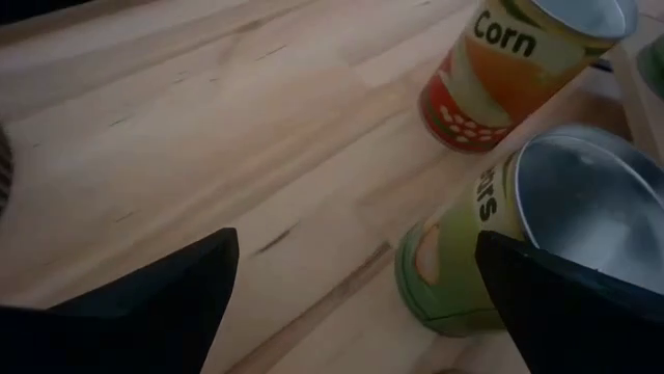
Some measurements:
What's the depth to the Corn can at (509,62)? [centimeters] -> roughly 17 cm
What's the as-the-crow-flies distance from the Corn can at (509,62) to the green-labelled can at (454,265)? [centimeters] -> roughly 11 cm
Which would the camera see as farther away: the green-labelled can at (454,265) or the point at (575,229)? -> the green-labelled can at (454,265)
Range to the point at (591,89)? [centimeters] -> roughly 29 cm
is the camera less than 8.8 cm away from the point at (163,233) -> no
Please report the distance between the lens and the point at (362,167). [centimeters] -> roughly 21 cm
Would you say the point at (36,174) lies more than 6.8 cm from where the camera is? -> yes
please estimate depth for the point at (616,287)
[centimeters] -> roughly 7 cm
